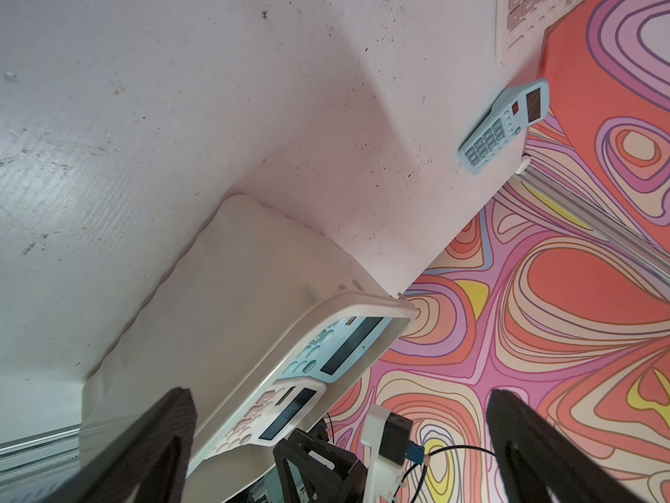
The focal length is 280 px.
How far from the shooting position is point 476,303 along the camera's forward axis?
75.5cm

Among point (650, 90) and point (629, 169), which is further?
point (629, 169)

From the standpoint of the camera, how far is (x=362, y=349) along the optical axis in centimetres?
33.3

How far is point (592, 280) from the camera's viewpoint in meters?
0.641

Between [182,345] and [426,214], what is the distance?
44.6 centimetres

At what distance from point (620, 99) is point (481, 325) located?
0.533 meters

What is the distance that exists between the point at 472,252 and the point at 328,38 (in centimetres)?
72.3

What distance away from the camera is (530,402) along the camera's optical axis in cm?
65.3

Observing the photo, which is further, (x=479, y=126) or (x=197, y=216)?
(x=479, y=126)

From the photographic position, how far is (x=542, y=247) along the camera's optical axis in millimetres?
704

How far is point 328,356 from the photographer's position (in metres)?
0.312

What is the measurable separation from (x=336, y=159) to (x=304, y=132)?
2.16 inches

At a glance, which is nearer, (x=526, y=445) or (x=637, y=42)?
(x=526, y=445)

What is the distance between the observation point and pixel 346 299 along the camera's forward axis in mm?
175

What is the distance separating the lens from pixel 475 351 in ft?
2.408

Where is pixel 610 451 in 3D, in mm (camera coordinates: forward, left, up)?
(570, -599, -407)

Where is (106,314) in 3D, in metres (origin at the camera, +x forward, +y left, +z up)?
(0.254, 0.191, -0.050)

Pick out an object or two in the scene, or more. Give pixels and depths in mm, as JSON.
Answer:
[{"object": "blue calculator", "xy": [501, 126], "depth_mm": 417}]
